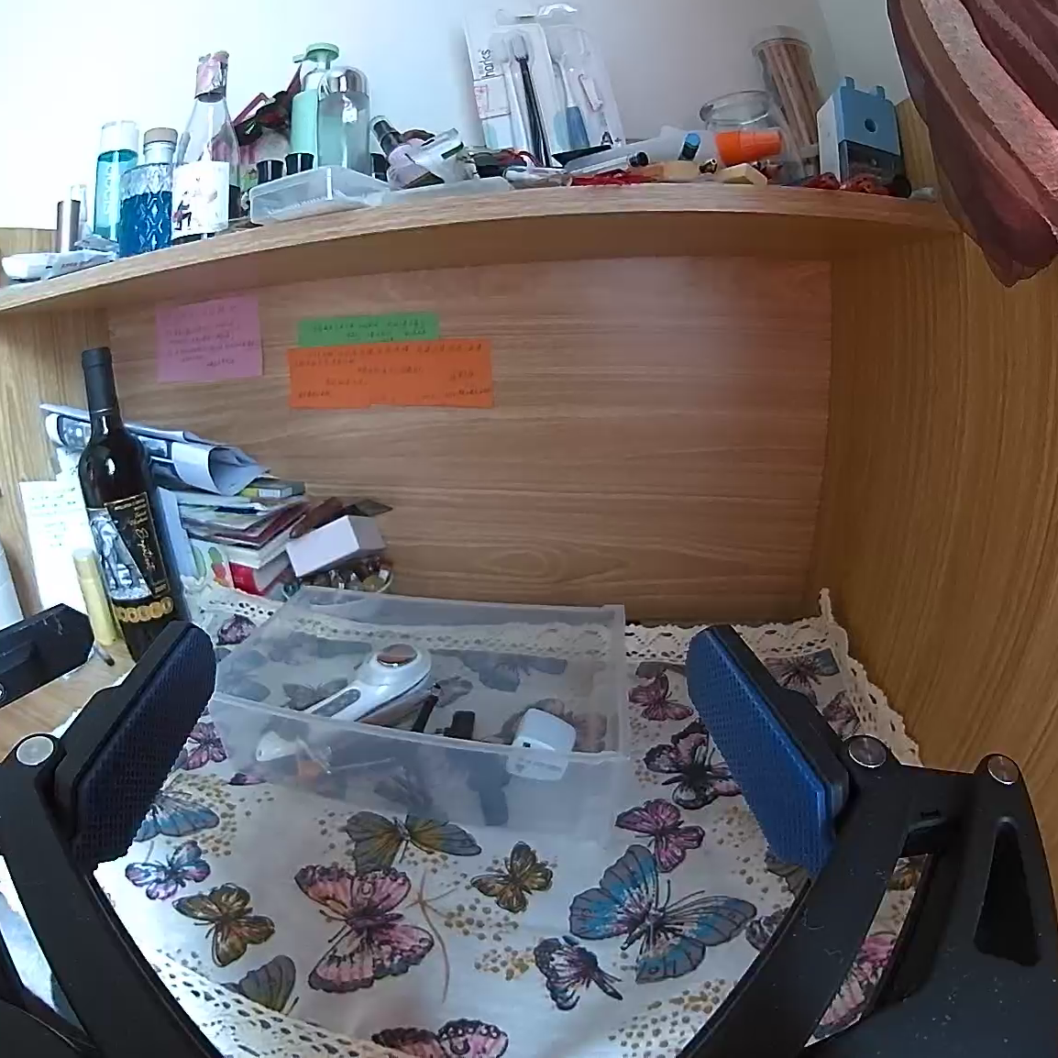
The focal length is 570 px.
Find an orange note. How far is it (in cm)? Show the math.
Pixel: (445, 372)
Opposite edges: (390, 342), (390, 405)
Size in the image = 405 − 342 = 63 px
Physical size ≈ 5.9 cm
Distance from the camera = focal length × physical size ÷ size in the image = 570 × 5.9 ÷ 63 = 53.4 cm
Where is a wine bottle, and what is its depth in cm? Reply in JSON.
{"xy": [114, 476], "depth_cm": 41.5}
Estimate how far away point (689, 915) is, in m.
0.198
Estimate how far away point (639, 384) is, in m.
0.472
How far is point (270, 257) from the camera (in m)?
0.329
